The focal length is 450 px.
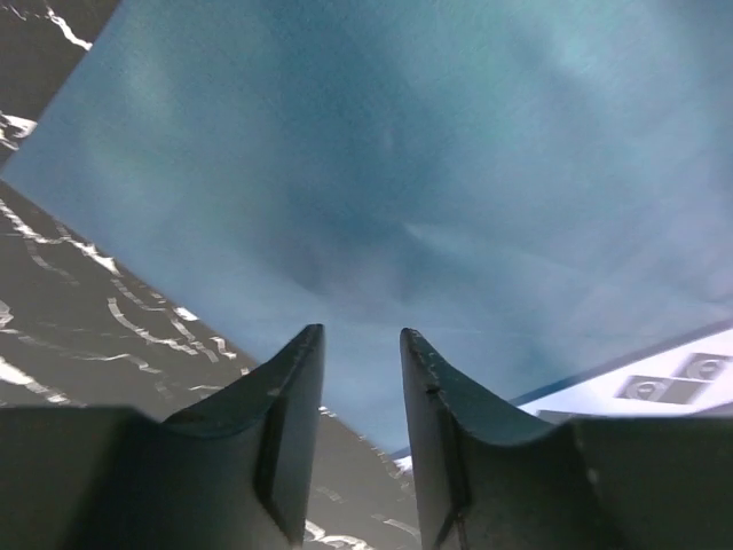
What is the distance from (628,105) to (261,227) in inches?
4.44

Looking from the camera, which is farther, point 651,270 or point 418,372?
point 651,270

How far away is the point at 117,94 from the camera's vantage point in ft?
0.414

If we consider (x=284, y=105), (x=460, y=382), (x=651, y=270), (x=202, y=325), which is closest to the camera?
(x=460, y=382)

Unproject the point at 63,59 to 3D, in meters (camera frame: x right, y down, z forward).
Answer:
(-0.084, -0.061, 0.122)

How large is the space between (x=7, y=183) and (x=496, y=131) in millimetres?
159

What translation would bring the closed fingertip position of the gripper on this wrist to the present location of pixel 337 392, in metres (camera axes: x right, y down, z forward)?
(-0.012, 0.031, 0.051)

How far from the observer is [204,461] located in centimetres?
4.5

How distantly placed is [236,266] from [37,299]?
91 millimetres

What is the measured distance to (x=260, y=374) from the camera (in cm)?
10.0

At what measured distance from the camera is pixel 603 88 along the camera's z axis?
0.374ft

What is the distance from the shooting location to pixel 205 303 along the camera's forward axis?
0.173 metres

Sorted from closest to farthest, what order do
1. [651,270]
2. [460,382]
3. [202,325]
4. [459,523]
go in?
[459,523] < [460,382] < [651,270] < [202,325]

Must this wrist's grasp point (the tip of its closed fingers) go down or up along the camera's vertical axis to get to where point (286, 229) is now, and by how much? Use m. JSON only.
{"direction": "up", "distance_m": 0.036}

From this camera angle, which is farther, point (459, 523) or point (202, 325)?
point (202, 325)

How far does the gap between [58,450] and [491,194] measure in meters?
0.125

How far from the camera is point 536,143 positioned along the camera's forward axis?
12.4 cm

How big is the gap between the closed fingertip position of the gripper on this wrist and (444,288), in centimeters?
3.5

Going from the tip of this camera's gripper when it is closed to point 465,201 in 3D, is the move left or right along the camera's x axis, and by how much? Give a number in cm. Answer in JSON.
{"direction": "right", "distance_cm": 3.2}

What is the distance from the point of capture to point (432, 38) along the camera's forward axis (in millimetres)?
111

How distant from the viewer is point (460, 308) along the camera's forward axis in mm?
164

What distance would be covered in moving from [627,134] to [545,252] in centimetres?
4.2

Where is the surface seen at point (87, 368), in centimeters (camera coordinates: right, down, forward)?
(-13.0, 4.1, 20.5)

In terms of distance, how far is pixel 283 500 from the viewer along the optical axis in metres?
0.072

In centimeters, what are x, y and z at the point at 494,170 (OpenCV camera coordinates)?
(3.7, -3.2, 13.0)

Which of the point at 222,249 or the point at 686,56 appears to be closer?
the point at 686,56
